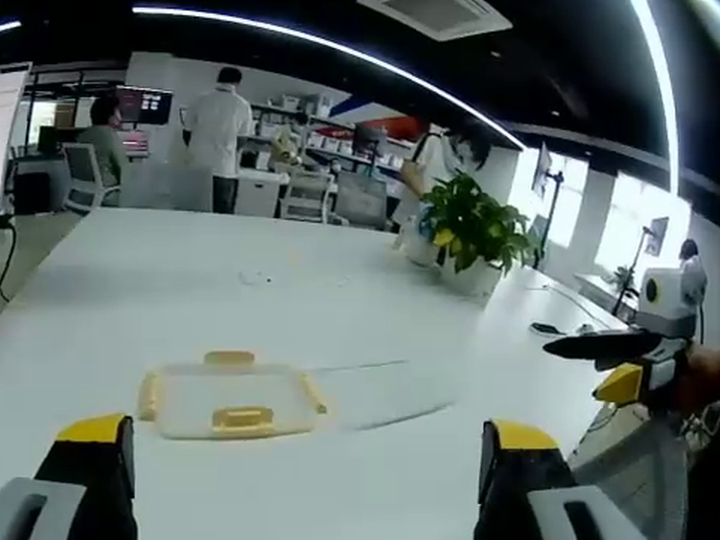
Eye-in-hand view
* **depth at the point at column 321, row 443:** 29 centimetres
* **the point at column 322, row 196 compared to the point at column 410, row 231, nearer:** the point at column 410, row 231
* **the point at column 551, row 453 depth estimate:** 8 centimetres
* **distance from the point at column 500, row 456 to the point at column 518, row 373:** 55 centimetres
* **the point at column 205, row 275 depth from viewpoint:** 58 centimetres
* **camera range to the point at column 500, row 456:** 8 centimetres
